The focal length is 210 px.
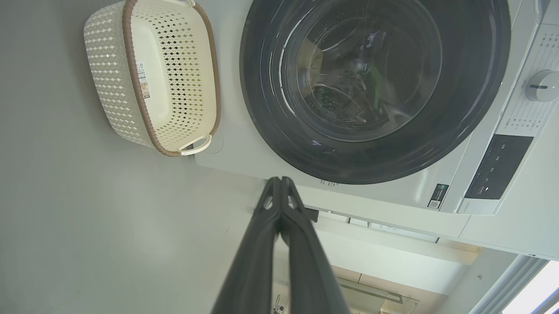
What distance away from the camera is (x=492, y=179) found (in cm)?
42.6

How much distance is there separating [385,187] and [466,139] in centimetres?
18.2

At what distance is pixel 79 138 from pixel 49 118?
5.7 cm

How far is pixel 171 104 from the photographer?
0.53m

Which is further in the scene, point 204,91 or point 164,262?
point 164,262

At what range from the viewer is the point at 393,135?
434mm

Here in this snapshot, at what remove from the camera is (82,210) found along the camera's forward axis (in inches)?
15.30

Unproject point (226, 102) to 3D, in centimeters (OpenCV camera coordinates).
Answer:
(-12.6, -12.0, 51.1)

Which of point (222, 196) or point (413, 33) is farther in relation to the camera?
point (222, 196)

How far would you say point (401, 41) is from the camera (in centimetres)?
39.3

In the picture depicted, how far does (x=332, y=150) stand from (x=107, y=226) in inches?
20.30

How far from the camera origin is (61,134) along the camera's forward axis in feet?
1.13

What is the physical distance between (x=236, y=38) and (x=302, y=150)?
28.4cm

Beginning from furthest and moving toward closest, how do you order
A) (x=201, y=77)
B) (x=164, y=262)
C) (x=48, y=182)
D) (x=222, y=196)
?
1. (x=222, y=196)
2. (x=164, y=262)
3. (x=201, y=77)
4. (x=48, y=182)

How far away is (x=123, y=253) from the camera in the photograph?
0.48 metres

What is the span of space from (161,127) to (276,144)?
0.30 m

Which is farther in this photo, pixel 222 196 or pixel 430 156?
pixel 222 196

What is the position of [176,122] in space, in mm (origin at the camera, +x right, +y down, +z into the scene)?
(-261, -76, 536)

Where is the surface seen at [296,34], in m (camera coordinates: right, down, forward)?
(0.036, -0.245, 0.438)

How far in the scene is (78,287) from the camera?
0.38m

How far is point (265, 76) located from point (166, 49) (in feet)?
0.76

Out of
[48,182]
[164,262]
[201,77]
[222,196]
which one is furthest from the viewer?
[222,196]

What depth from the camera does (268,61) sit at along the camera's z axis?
451 millimetres
